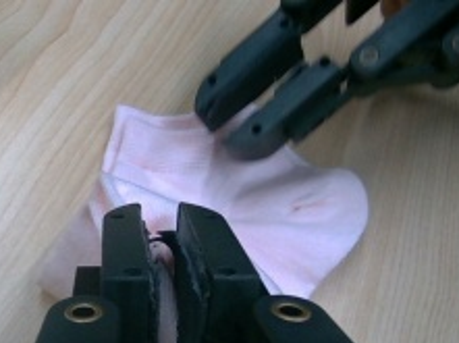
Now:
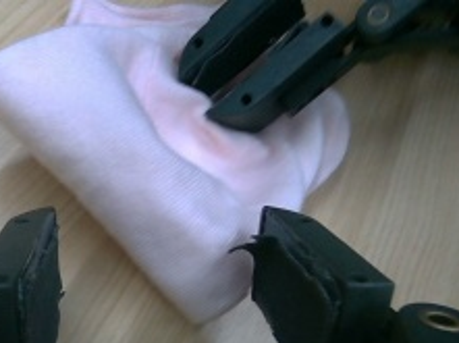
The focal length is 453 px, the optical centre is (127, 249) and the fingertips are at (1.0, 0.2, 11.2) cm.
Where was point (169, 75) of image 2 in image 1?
[197, 159]
